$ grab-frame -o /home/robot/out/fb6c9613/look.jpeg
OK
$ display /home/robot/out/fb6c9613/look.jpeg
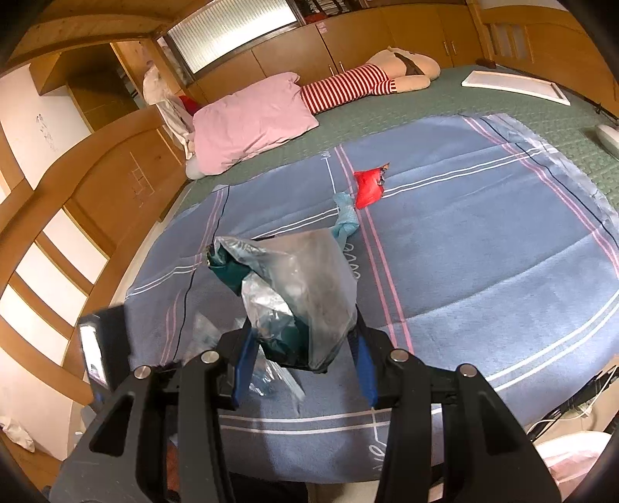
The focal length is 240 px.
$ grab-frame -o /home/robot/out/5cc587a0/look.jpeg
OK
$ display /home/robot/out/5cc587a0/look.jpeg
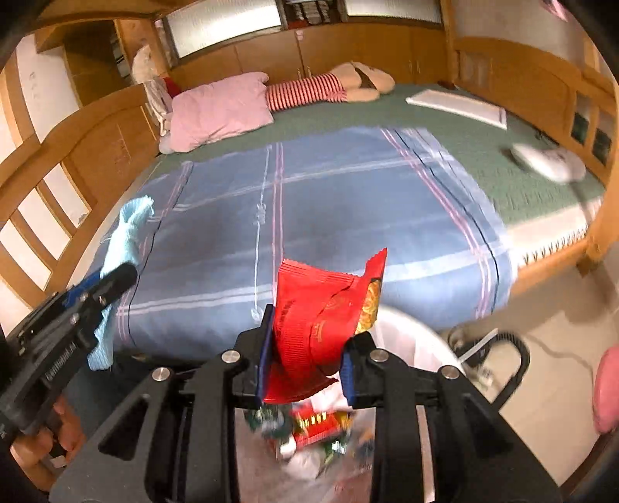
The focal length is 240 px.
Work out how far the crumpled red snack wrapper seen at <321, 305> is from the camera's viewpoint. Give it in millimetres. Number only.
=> 108
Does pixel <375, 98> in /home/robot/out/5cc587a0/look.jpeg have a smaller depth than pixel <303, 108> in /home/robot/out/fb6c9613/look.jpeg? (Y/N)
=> N
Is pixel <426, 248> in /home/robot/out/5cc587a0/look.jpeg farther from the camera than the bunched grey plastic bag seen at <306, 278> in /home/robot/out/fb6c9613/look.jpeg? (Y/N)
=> Y
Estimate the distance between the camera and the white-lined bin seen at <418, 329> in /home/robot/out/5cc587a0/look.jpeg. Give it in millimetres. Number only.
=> 214
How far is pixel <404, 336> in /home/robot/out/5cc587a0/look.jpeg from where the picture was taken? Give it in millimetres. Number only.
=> 229
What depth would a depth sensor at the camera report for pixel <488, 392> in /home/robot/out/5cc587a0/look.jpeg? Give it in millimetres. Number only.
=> 409
